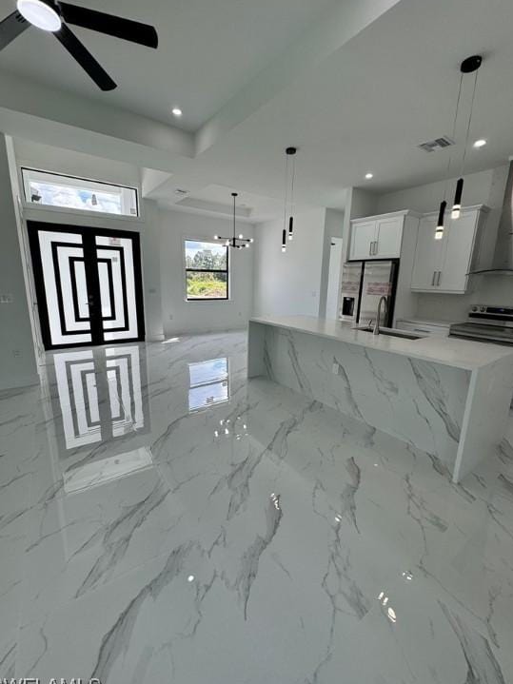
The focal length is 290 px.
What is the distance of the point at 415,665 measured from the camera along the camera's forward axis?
1.10 meters

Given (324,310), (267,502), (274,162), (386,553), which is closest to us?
(386,553)

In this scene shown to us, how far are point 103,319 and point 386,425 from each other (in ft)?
18.5

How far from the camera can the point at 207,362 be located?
497 cm

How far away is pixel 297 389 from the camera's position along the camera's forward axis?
12.1 feet

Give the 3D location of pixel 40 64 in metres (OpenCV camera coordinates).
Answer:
(-1.96, -2.52, 2.67)

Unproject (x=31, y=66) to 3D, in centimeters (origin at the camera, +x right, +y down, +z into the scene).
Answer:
(-205, -252, 269)

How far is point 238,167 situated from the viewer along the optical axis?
4051mm

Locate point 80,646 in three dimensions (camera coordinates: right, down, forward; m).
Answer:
(-0.69, 1.19, 1.14)

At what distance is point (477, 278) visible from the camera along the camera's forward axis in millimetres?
4012

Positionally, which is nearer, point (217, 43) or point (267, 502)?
point (267, 502)

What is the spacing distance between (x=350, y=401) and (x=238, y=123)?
306cm

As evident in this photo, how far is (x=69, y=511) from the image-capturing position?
1816 mm

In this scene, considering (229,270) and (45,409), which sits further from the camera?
(229,270)

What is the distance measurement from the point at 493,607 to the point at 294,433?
163 centimetres

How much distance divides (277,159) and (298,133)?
2.39 ft

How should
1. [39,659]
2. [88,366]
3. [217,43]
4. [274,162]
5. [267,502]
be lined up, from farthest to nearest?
1. [88,366]
2. [274,162]
3. [217,43]
4. [267,502]
5. [39,659]

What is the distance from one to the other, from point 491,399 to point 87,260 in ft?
21.2

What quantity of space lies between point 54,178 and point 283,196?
4006mm

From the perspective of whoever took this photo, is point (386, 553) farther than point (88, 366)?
No

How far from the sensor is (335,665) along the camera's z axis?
1098 mm

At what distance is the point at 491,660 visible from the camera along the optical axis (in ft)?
3.69

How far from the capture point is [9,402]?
3329 millimetres
